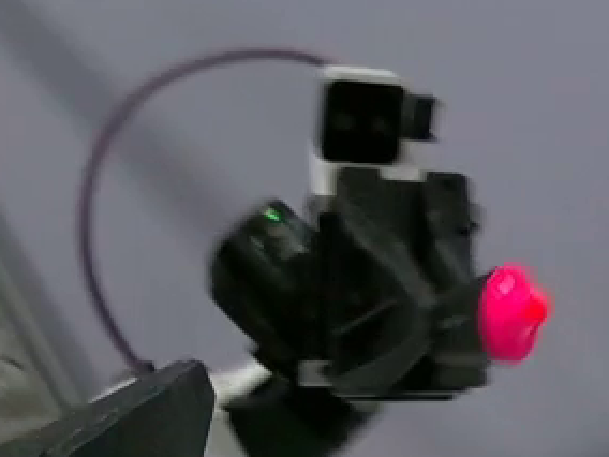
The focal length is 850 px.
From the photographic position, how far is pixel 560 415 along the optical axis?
32.97 inches

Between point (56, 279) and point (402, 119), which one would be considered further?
point (56, 279)

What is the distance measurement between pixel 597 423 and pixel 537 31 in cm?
40.6

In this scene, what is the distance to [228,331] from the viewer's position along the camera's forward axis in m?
0.823

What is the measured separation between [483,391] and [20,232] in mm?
461

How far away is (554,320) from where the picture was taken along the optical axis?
0.812m

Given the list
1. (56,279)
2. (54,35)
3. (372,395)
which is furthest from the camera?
(56,279)

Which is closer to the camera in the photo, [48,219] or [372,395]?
[372,395]

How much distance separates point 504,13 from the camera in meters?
0.739

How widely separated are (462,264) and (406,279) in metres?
0.038

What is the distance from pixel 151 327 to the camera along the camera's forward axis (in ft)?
2.730

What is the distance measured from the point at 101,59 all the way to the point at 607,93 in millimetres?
448

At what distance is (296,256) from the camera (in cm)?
44.1

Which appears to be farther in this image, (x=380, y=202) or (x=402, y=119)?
(x=402, y=119)

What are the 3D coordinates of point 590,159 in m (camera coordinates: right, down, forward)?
(0.269, -0.066, 0.768)

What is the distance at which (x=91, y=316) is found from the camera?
834 millimetres

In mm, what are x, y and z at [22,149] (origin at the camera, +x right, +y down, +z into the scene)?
(-240, -68, 799)

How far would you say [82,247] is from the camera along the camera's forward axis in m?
0.810

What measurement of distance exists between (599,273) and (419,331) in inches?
22.24

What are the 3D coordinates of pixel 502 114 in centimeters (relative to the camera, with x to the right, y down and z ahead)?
(18.2, -10.5, 76.3)

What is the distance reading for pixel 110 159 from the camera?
2.598 ft

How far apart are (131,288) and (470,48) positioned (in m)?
0.382

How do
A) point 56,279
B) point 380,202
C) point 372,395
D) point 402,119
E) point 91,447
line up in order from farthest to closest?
1. point 56,279
2. point 402,119
3. point 380,202
4. point 372,395
5. point 91,447
